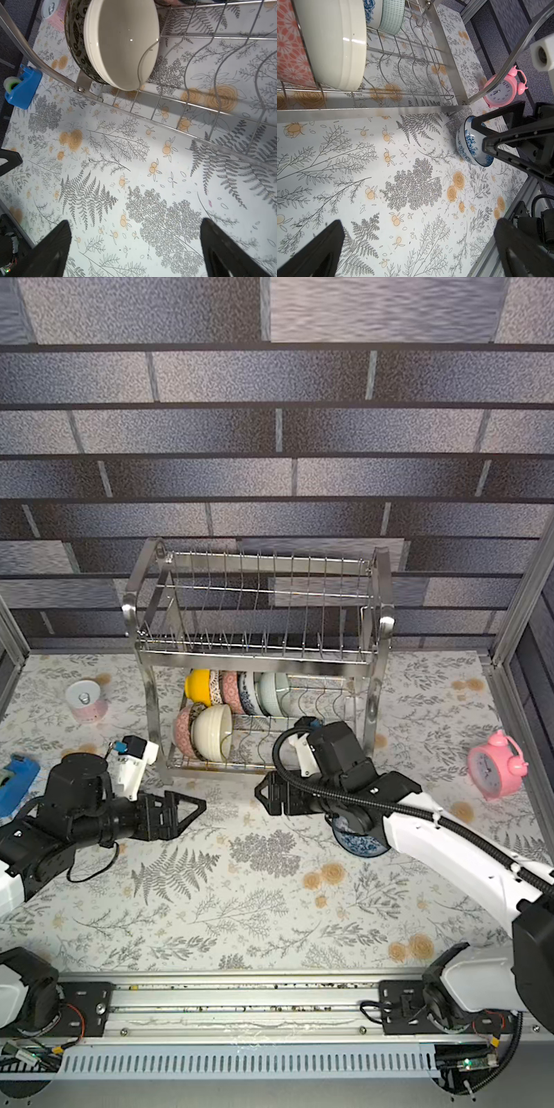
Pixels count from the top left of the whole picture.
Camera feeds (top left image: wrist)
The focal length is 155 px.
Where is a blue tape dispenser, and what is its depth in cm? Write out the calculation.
Location: (22, 88)
Edge pixels: (11, 104), (28, 66)
Size in the image = sqrt((28 - 11)^2 + (104 - 66)^2) = 42 px
True size: about 11.5 cm
Depth = focal length * true size / size in the image = 155 * 11.5 / 42 = 42.4 cm
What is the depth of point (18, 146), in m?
0.47
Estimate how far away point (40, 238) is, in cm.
35.2
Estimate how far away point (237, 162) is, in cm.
19.1
